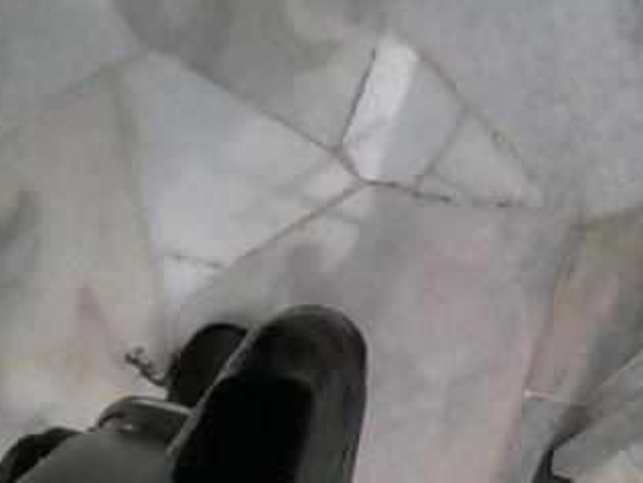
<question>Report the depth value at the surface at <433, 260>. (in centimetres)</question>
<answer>64.3 cm</answer>
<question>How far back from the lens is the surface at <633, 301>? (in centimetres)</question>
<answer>64.8 cm</answer>
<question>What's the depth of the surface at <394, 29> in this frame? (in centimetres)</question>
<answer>64.4 cm</answer>
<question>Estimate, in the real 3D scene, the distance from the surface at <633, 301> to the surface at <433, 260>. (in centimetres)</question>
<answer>17.1 cm</answer>
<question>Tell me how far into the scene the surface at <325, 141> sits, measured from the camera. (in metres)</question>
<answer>0.642 m</answer>
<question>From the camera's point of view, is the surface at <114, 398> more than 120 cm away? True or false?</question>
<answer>false</answer>
